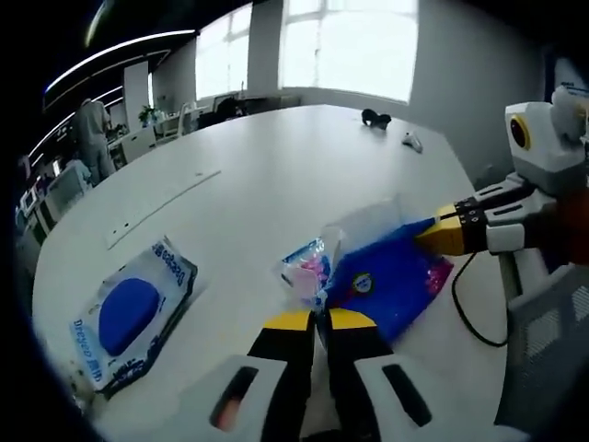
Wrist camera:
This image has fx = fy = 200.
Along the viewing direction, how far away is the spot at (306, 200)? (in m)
0.304 m.
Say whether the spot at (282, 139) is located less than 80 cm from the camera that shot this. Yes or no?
Yes.
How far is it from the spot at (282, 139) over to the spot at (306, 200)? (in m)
0.356 m.
